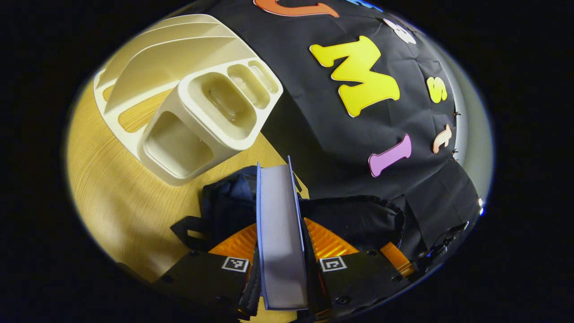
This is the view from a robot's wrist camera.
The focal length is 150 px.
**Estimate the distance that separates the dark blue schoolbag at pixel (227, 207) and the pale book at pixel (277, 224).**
0.113 metres

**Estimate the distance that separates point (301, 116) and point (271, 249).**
0.475 metres

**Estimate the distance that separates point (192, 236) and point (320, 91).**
0.550 metres

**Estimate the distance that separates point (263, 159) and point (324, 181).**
0.354 metres

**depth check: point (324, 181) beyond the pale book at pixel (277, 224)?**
Yep

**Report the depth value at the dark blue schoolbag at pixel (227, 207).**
0.191 metres

